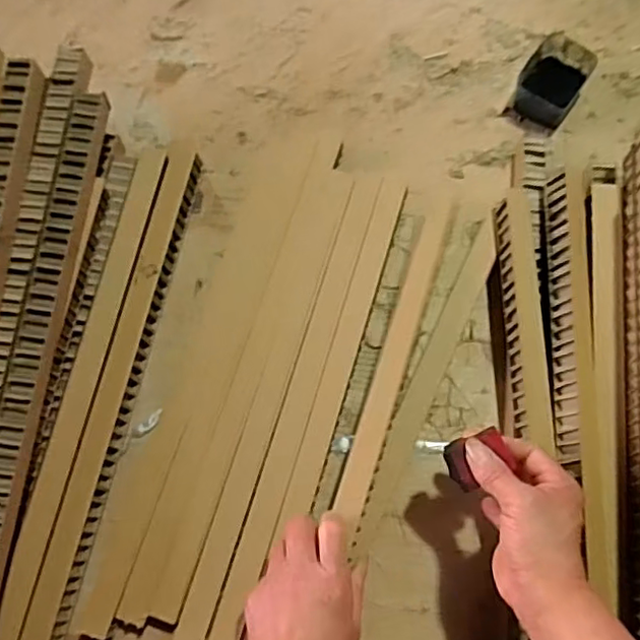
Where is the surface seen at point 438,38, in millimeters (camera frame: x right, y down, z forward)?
(129, -302, 740)

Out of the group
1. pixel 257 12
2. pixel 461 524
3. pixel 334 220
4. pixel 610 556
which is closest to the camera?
pixel 610 556

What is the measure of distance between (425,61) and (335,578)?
0.554 m

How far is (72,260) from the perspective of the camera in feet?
1.969

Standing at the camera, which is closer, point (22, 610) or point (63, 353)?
point (22, 610)

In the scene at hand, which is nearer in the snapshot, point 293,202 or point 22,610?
point 22,610

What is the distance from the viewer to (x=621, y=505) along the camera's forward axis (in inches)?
19.68

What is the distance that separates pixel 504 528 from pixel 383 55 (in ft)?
1.747

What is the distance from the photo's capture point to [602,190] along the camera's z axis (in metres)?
0.593

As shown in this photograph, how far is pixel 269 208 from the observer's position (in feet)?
2.153

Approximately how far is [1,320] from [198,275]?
0.597ft

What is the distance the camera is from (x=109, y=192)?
65.5 cm

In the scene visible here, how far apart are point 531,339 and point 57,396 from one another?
43.2cm

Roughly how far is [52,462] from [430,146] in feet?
1.596

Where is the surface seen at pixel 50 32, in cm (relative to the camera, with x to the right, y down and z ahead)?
(-30.6, -32.0, 77.4)

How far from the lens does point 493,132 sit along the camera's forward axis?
0.690 meters

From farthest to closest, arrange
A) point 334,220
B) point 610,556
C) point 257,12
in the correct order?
point 257,12
point 334,220
point 610,556

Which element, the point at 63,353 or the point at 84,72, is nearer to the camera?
the point at 63,353

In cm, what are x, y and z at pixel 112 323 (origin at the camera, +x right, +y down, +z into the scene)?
(-19.9, 0.6, 61.3)

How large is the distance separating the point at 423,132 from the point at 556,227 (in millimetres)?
184

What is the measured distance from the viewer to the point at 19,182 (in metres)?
0.604

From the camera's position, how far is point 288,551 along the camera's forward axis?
1.531 ft

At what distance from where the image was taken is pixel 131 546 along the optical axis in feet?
1.750
